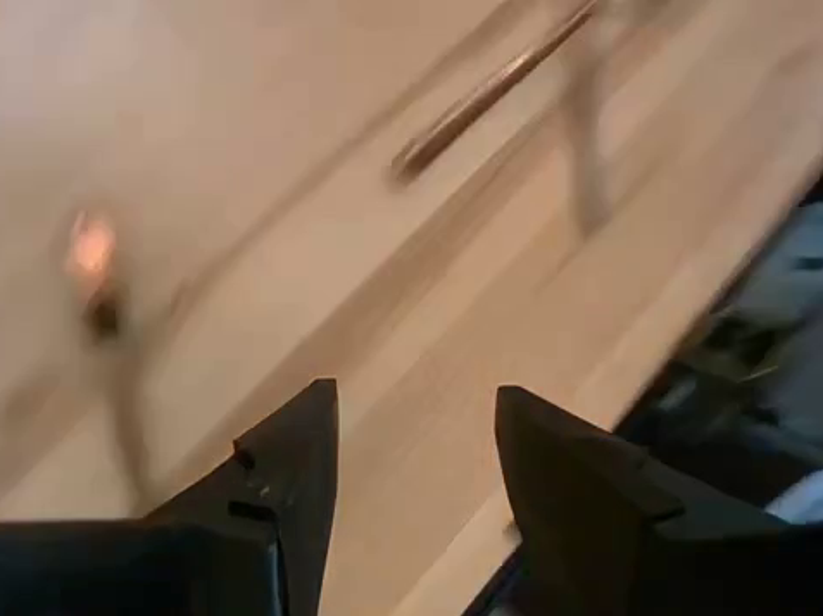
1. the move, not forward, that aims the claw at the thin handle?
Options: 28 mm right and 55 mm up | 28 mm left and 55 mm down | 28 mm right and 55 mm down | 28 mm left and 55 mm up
28 mm right and 55 mm up
